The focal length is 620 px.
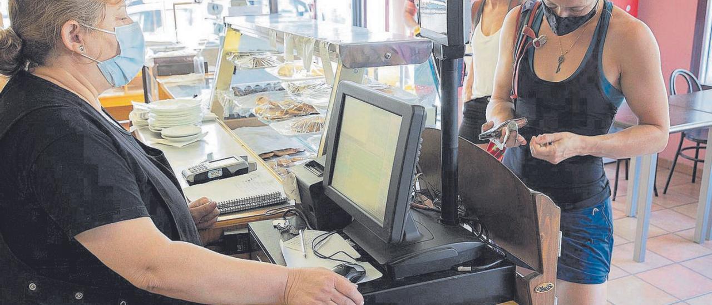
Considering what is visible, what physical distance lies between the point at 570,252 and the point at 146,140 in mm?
1962

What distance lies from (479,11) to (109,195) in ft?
8.00

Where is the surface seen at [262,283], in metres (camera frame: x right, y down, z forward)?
(-0.19, 0.26, 1.24)

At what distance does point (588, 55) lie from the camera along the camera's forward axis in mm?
1685

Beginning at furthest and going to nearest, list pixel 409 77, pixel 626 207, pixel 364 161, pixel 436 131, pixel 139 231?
pixel 626 207
pixel 409 77
pixel 436 131
pixel 364 161
pixel 139 231

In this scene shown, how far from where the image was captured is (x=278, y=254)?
149 centimetres

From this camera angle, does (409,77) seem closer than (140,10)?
Yes

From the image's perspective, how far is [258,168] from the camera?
234 centimetres

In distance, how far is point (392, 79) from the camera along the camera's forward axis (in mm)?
2484

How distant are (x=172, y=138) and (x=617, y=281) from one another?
2522 millimetres

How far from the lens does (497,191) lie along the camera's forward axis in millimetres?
1404

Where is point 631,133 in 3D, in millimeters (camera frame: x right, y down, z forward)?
(750, -52, 1680)

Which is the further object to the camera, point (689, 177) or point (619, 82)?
point (689, 177)

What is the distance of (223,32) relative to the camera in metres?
3.27

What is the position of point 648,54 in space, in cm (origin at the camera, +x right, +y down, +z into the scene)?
(77, -26, 162)

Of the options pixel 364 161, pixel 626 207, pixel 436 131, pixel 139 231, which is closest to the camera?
pixel 139 231

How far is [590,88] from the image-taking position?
169 cm

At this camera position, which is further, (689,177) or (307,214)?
(689,177)

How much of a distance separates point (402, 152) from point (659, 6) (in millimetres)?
5044

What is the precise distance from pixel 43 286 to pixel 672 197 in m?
4.70

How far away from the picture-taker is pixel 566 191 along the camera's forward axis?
1771 millimetres

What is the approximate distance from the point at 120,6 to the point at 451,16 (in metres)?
0.75

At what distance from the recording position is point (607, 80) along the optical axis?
1.68 meters
